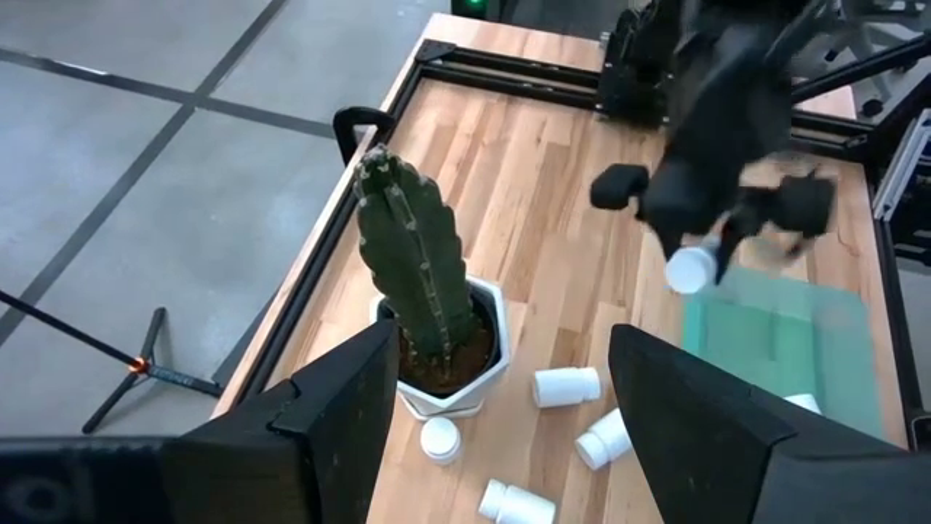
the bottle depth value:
41.5 cm.
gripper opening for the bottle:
4.4 cm.
